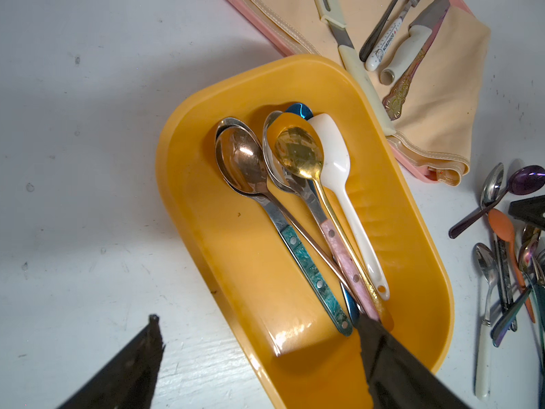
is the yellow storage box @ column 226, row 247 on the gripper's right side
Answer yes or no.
no
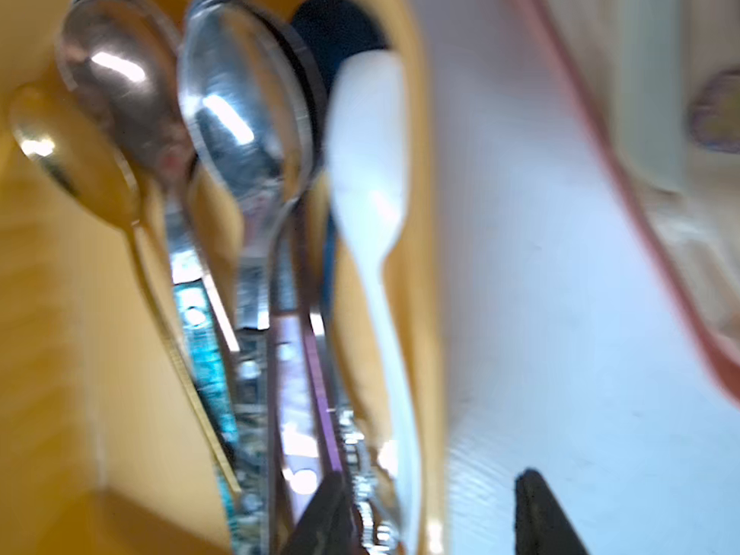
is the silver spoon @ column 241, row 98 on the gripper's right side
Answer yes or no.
no
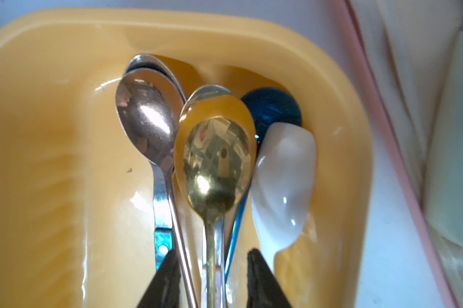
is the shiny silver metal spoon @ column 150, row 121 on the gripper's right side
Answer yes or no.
no
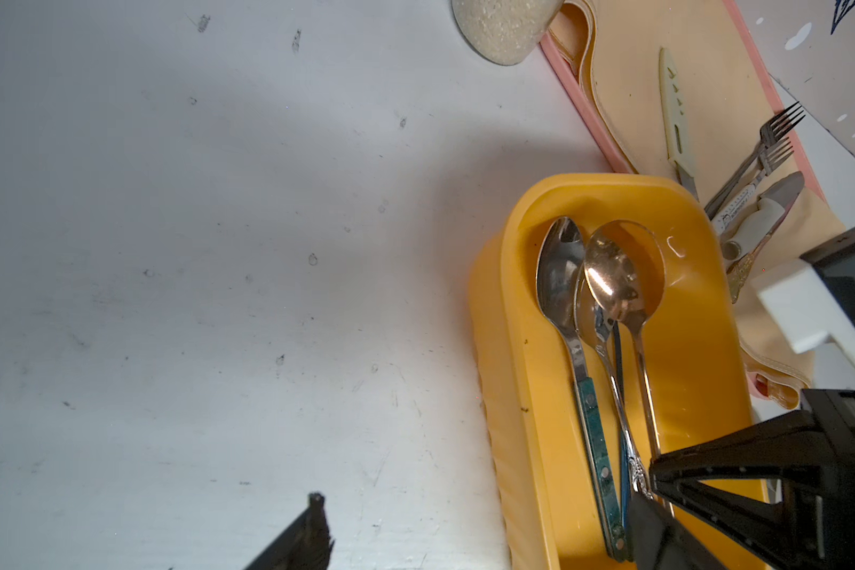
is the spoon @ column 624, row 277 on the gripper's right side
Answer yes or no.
yes
